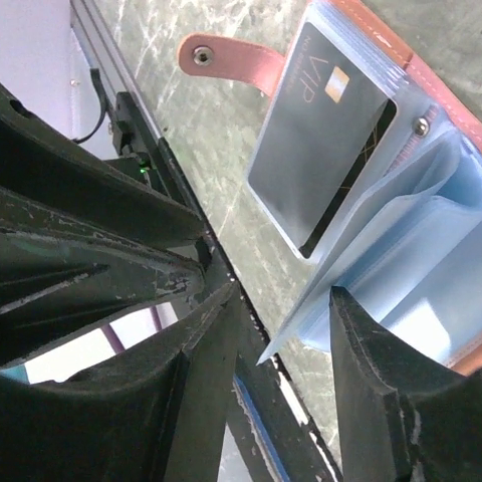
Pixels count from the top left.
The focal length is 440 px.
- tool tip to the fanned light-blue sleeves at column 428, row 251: 5.0 cm
